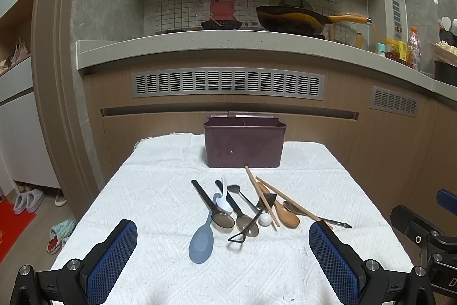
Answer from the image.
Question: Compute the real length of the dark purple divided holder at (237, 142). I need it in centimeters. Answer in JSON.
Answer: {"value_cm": 18.0}

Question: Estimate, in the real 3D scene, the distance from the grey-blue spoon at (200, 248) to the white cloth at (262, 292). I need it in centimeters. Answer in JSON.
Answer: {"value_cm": 10.7}

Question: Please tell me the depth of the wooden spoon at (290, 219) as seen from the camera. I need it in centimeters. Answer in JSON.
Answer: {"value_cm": 31.9}

